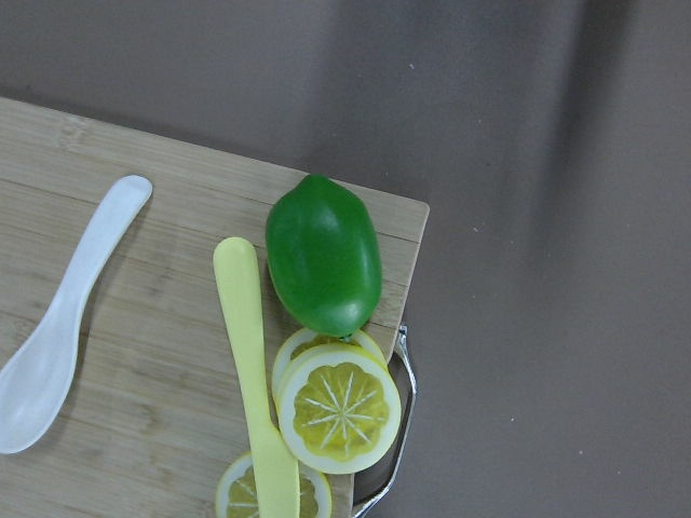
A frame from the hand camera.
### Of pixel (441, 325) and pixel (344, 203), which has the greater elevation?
pixel (344, 203)

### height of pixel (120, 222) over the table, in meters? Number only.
0.026

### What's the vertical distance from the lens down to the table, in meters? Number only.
0.256

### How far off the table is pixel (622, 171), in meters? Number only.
0.000

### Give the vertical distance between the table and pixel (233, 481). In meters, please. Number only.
0.018

